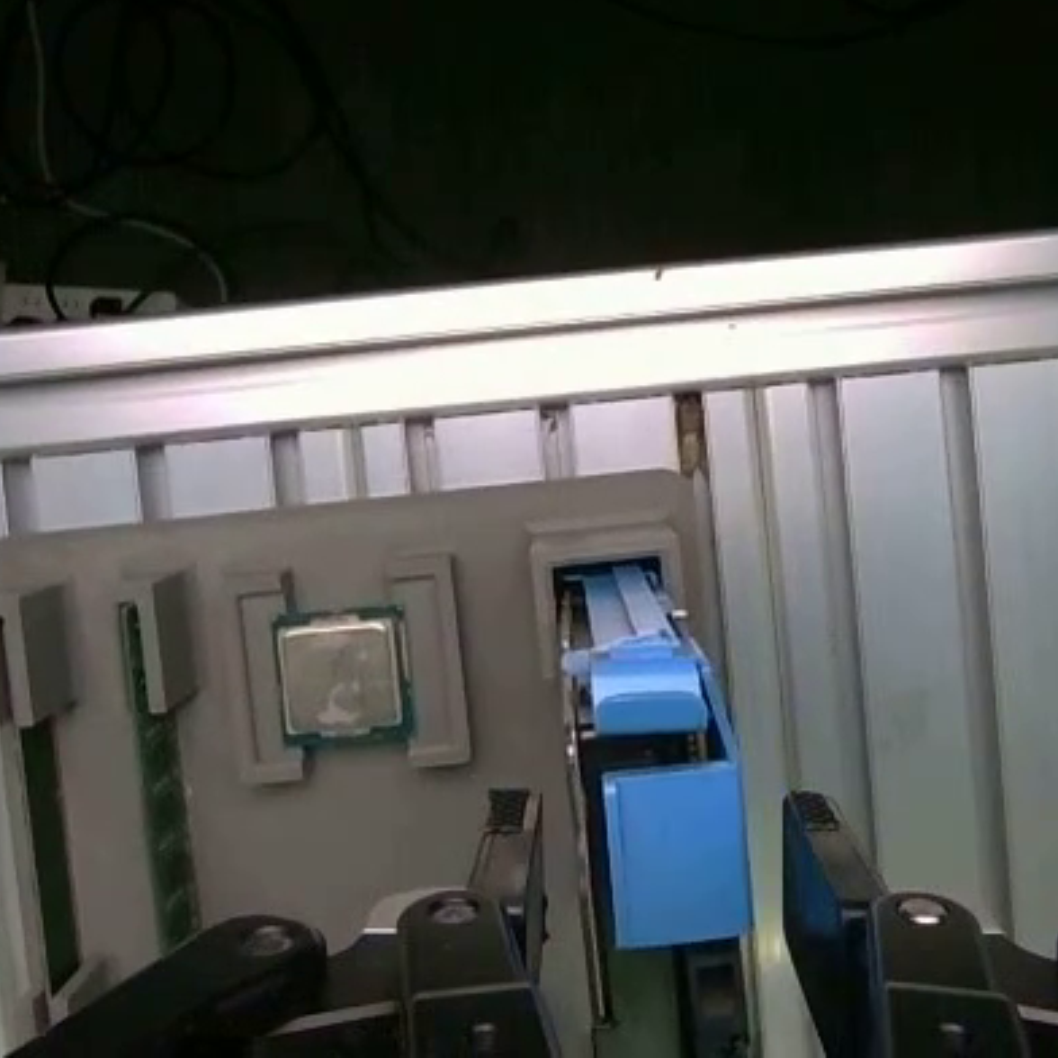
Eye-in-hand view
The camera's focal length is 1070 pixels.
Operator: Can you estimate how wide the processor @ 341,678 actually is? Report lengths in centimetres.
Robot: 3.5 centimetres
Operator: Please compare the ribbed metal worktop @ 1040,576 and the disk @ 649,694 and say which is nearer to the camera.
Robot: The disk
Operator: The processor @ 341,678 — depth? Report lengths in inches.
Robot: 11.7 inches
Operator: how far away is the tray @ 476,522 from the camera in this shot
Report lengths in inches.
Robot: 12.2 inches
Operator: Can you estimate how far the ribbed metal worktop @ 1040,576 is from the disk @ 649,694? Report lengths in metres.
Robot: 0.200 metres
